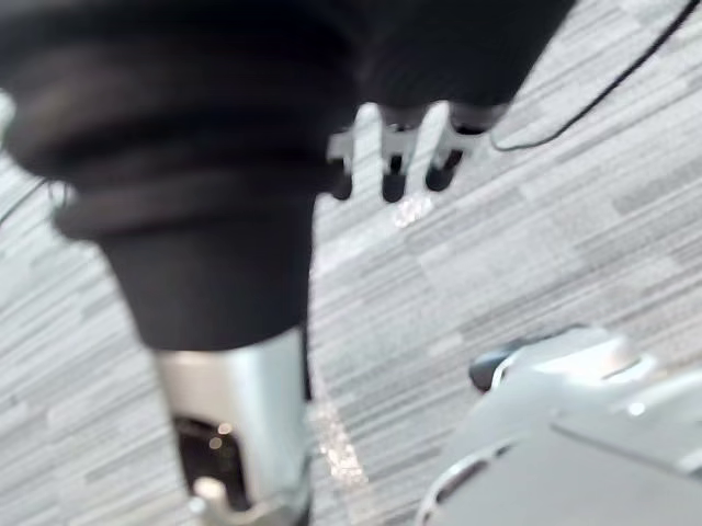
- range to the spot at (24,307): 33.8 in
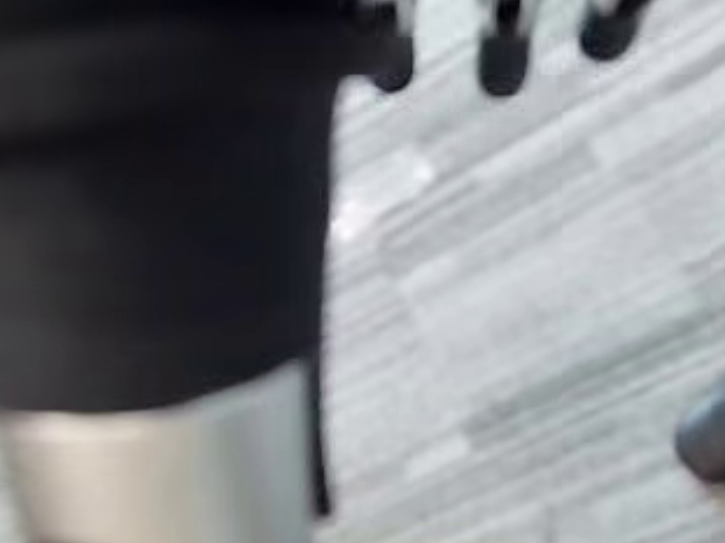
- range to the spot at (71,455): 3.0 in
